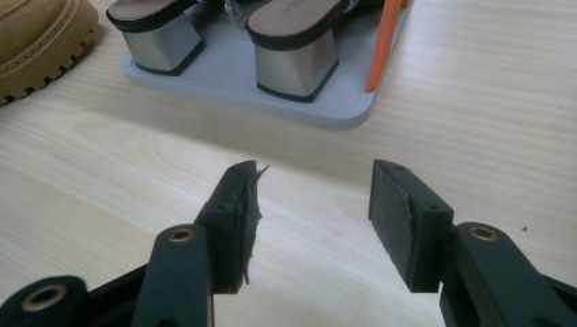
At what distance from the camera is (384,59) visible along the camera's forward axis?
0.200 meters

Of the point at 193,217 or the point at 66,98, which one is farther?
the point at 66,98

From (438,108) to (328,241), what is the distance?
0.403ft

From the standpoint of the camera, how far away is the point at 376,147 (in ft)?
0.650

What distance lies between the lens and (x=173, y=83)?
0.252 metres

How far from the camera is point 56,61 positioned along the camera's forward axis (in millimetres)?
294

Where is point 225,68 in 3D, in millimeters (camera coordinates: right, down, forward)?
(-54, -81, 253)

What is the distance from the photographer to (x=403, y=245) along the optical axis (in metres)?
0.080

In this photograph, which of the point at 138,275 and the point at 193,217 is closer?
the point at 138,275

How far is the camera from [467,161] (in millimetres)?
182

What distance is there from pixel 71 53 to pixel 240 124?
0.215 metres

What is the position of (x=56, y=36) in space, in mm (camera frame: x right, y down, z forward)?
(-225, -124, 286)

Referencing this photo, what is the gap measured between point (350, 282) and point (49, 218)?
0.213m

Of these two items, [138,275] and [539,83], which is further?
[539,83]

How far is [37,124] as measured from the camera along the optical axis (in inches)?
10.58

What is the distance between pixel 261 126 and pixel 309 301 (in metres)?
0.126

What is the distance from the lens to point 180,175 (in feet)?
0.698

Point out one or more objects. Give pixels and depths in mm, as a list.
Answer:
- metallic heels (293, 64): 193 mm
